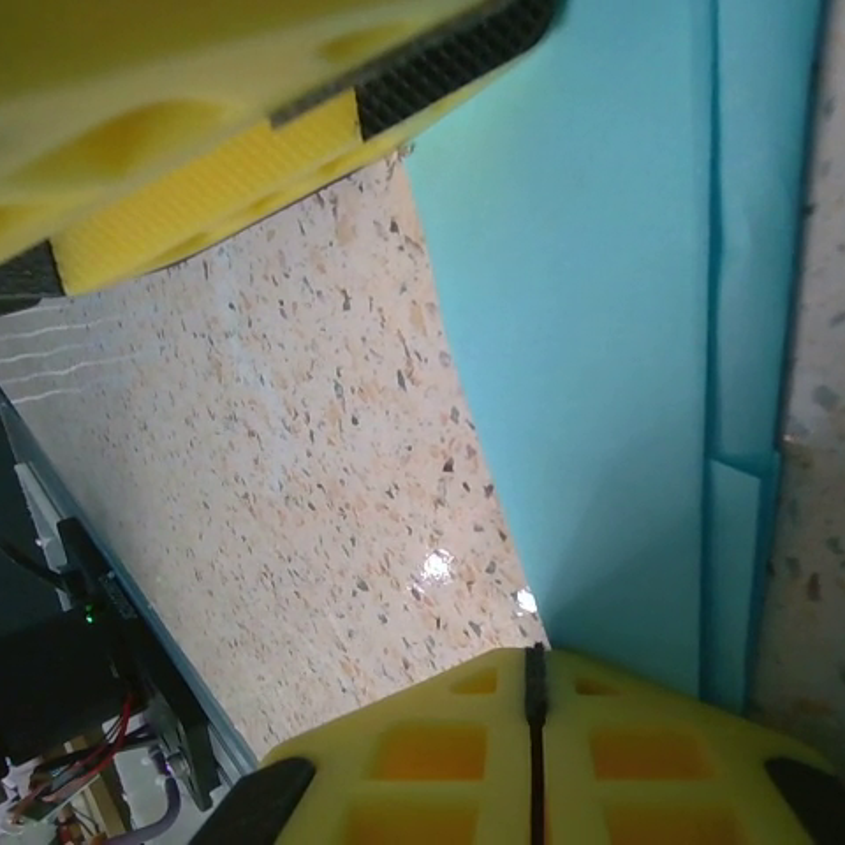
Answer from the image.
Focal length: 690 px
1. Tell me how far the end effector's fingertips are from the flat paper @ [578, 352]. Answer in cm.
It's 4.6 cm.
